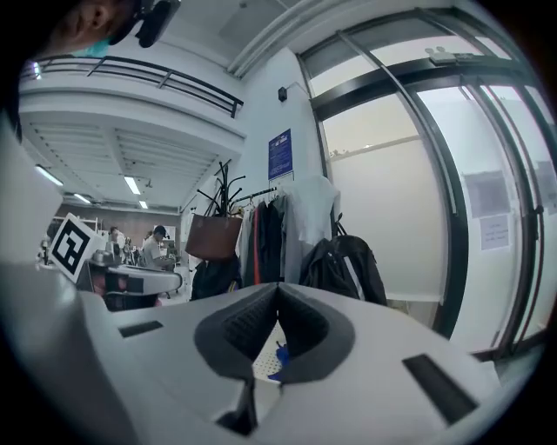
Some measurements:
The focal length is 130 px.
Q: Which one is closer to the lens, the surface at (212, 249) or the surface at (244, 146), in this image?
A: the surface at (212, 249)
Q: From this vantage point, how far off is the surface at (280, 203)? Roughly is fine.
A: roughly 0.77 m
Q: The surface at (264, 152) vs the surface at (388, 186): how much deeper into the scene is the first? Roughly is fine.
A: roughly 0.52 m
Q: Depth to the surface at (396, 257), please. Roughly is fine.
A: roughly 0.75 m
